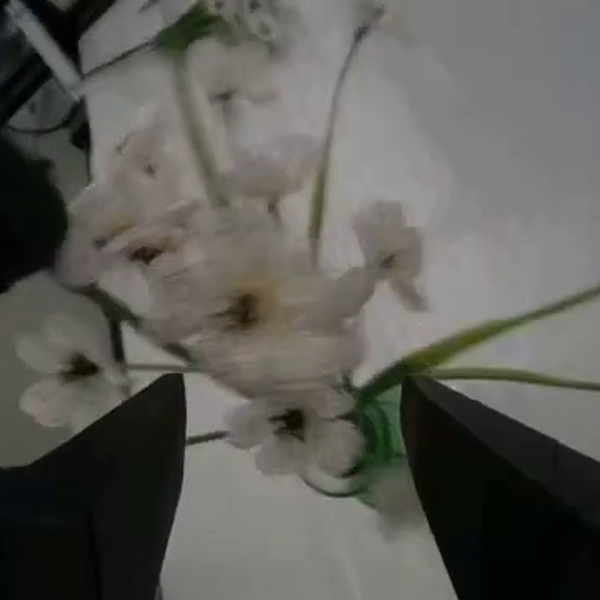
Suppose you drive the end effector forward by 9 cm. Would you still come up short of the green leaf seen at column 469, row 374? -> Yes
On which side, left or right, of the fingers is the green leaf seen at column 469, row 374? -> Right
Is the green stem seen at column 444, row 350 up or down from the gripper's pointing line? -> Down
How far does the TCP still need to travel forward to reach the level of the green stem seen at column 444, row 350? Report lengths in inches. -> 9.1 in
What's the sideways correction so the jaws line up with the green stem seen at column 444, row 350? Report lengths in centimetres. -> 12.0 cm right
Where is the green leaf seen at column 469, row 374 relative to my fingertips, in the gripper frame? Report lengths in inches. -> 5.2 in right / 4.3 in down / 8.4 in forward
